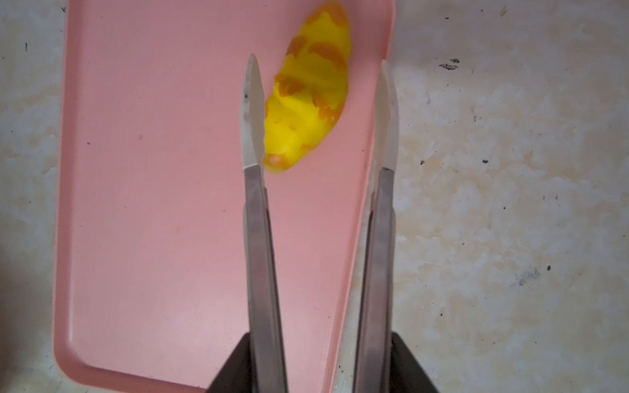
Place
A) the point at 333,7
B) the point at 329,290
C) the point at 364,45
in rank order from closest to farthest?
the point at 333,7 → the point at 364,45 → the point at 329,290

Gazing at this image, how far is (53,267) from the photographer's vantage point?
0.265m

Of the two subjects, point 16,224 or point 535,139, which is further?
point 16,224

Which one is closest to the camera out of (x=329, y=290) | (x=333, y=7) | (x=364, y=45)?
(x=333, y=7)

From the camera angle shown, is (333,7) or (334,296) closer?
(333,7)

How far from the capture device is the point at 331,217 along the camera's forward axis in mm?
244

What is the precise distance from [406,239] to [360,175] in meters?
0.069

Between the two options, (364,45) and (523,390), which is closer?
(364,45)

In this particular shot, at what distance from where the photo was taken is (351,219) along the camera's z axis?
244 mm

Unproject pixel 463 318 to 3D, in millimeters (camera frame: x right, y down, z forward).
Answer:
(138, 106, 253)

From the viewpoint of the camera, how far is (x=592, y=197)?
0.236 metres

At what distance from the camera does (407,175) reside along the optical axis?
240mm

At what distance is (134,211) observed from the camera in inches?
9.90

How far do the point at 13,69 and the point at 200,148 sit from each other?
182 mm

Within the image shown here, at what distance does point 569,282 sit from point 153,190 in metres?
0.385

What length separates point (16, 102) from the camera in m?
0.248

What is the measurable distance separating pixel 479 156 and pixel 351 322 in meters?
0.181

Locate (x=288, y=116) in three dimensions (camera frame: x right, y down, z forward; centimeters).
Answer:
(-1.8, -5.5, 19.8)

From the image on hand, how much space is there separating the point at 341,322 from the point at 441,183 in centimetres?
14.8

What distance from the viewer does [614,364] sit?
0.252 metres

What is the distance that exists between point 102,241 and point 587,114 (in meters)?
0.443

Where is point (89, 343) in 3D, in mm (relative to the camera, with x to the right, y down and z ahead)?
(-221, 135, 269)

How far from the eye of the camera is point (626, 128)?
0.752ft
